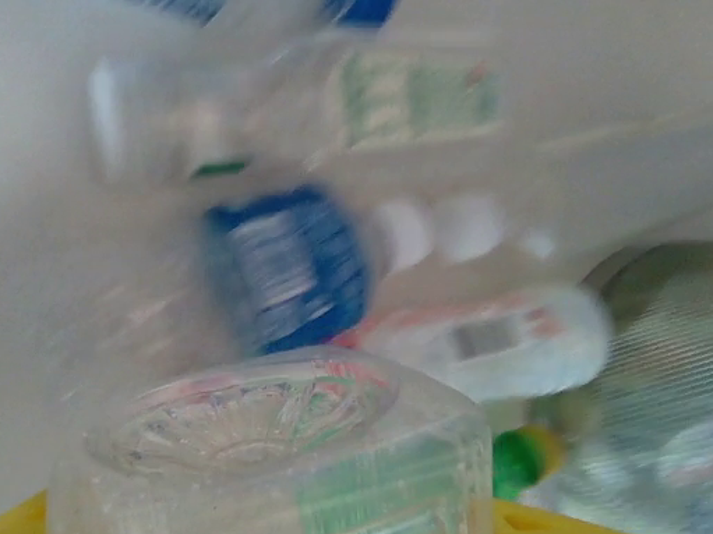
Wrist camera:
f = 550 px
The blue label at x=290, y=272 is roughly 5.5 cm across.
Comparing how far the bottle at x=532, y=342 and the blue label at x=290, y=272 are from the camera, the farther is the bottle.
